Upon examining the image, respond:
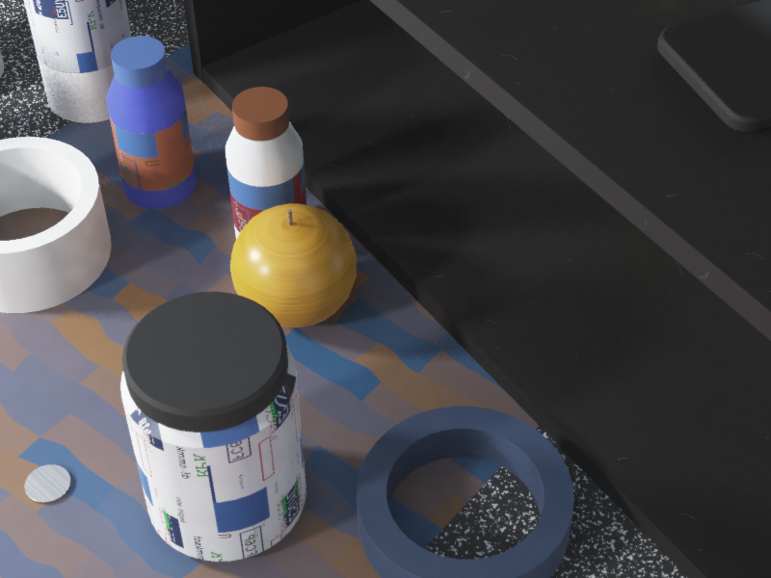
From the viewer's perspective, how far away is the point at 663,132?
60.7 cm

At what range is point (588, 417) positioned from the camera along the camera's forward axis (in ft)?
2.394

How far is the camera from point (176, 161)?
83.7cm

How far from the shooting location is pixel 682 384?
0.744 metres

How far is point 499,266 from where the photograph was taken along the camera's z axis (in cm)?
80.3

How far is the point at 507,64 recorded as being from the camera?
2.097 feet

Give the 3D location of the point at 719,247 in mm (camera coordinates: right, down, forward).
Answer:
(131, -16, 560)

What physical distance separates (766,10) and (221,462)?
1.050ft

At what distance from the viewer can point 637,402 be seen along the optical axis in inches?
28.99

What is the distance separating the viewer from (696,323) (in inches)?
30.42

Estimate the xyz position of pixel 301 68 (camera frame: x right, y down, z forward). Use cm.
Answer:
(-5.5, -14.3, 92.5)

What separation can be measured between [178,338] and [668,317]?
28.4 cm

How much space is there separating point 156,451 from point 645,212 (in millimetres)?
235

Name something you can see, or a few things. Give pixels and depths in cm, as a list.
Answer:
- coin [47,484]: 71.8 cm

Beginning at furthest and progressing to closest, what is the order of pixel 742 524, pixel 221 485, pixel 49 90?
pixel 49 90
pixel 742 524
pixel 221 485

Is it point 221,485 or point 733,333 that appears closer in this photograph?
point 221,485

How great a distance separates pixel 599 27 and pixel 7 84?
1.469ft
